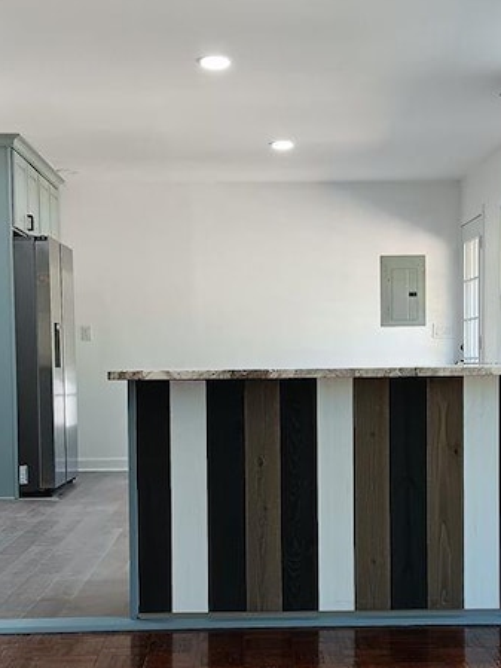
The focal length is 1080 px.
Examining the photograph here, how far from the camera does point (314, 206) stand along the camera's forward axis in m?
9.55

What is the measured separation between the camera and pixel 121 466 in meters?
9.37

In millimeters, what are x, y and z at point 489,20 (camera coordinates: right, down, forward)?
(1096, -1430, 4994)

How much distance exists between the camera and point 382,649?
3.33 meters

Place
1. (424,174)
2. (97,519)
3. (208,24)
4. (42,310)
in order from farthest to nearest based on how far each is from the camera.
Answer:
1. (424,174)
2. (42,310)
3. (97,519)
4. (208,24)

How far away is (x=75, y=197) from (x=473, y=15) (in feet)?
17.0

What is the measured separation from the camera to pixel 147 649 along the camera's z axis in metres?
3.40

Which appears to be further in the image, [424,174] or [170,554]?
[424,174]

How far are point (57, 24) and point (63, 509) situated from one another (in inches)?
119

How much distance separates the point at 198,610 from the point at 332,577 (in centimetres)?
48

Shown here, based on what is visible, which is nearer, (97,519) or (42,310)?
(97,519)

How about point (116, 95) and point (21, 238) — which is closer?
point (116, 95)

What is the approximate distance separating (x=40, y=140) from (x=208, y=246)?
2.16m

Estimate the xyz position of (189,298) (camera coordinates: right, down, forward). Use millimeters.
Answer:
(-529, -306, 9478)

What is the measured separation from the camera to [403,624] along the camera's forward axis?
364 cm

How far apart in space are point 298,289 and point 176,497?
5.93 metres

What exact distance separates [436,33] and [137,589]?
305cm

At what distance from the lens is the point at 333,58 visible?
5.69 meters

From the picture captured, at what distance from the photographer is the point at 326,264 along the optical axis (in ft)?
31.3

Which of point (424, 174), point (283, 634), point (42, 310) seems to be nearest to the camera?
point (283, 634)

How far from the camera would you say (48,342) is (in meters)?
7.54

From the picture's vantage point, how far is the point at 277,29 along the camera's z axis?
5160 mm

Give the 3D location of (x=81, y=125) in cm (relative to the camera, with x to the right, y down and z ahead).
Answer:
(-111, -136, 728)
